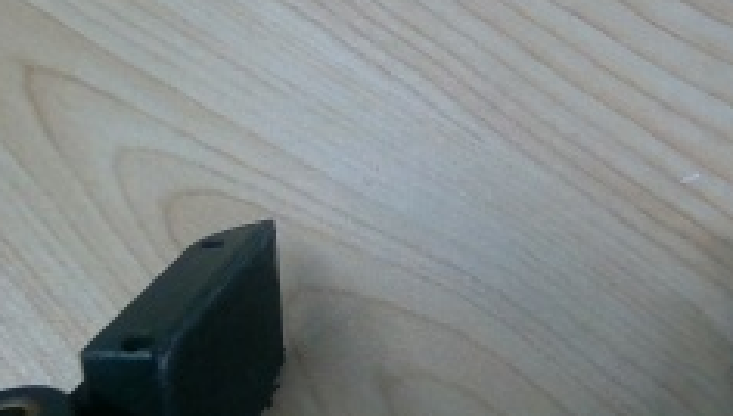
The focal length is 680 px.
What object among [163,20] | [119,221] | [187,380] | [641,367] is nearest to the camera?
[187,380]

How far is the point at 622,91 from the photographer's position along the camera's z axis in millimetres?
128

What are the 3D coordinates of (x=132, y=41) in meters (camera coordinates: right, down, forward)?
(-0.048, -0.034, 0.147)

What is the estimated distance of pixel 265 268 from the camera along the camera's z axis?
0.288 ft

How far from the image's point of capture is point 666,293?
10.7 cm

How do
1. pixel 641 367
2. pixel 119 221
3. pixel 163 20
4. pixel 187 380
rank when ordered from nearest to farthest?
1. pixel 187 380
2. pixel 641 367
3. pixel 119 221
4. pixel 163 20

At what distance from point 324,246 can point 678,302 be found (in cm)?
6.1

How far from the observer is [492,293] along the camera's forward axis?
0.363 ft

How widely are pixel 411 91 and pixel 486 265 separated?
0.131 feet

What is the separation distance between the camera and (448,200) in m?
0.120

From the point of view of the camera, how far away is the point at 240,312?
0.081 m

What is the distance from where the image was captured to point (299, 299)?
0.115 metres

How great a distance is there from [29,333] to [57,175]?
0.101 ft

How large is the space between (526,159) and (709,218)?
0.112 feet

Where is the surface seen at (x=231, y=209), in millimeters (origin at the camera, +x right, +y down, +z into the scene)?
(-24, 0, 124)

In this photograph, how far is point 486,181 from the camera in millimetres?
121

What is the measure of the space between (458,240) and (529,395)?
2.9cm

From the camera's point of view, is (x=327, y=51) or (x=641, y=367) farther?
(x=327, y=51)

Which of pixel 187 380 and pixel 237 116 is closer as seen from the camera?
pixel 187 380

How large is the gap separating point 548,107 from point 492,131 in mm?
12

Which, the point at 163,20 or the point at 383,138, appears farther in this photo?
the point at 163,20

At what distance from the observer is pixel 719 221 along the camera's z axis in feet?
0.368

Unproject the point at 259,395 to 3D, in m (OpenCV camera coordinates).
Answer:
(-0.014, 0.024, 0.088)
